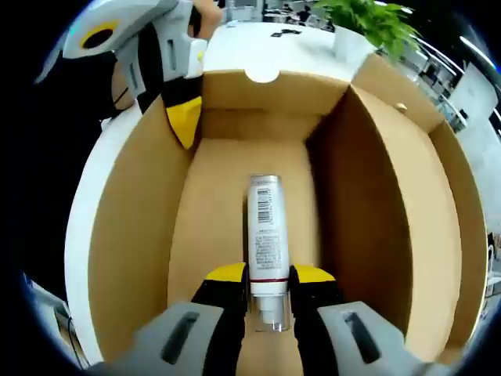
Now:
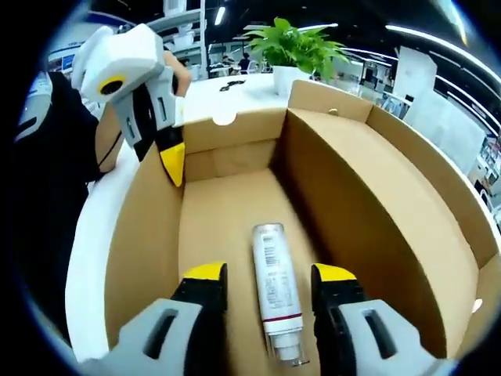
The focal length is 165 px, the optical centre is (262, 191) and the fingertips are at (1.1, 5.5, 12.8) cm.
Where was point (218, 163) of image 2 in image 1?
[245, 125]
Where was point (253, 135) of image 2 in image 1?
[295, 104]
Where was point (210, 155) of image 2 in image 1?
[236, 114]
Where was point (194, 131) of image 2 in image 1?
[217, 84]
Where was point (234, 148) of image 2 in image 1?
[267, 113]
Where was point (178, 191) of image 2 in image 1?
[187, 150]
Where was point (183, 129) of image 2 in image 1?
[202, 80]
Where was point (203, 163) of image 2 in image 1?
[226, 122]
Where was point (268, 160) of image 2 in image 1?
[305, 136]
